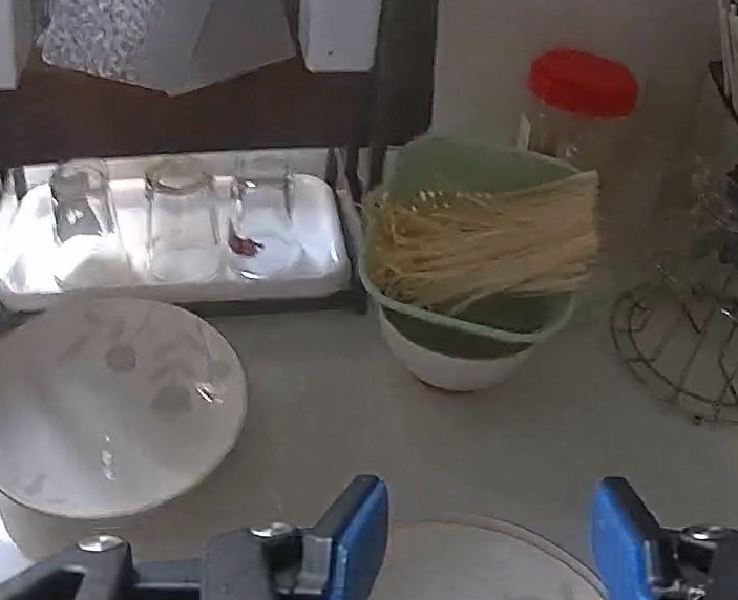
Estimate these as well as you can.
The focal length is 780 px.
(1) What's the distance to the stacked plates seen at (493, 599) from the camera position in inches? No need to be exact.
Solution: approximately 16 inches
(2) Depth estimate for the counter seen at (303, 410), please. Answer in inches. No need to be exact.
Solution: approximately 21 inches
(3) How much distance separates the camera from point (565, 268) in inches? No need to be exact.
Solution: approximately 18 inches
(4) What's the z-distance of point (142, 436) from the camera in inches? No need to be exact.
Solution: approximately 19 inches
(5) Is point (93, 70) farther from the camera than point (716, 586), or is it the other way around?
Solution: point (93, 70)
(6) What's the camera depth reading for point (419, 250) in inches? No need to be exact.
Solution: approximately 20 inches
